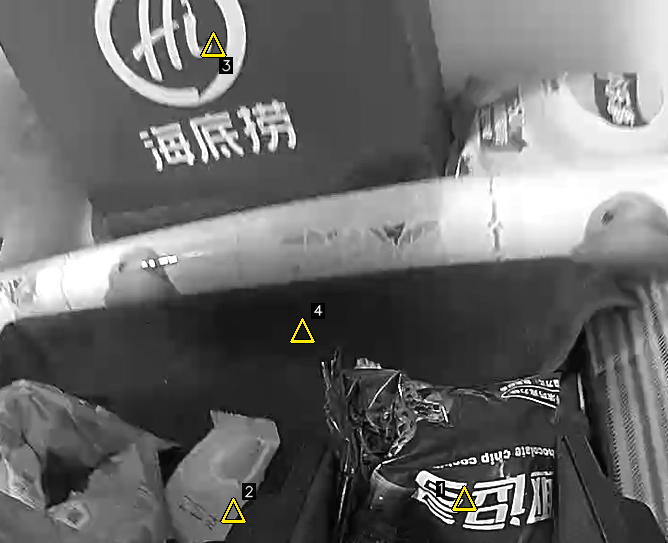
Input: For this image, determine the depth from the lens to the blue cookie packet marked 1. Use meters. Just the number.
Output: 0.100
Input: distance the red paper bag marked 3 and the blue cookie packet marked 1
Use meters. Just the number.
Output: 0.235
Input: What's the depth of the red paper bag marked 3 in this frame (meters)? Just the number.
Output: 0.259
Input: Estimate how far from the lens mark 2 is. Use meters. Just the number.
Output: 0.205
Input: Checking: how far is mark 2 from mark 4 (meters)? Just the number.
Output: 0.096
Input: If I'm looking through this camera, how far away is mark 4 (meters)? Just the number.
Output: 0.274
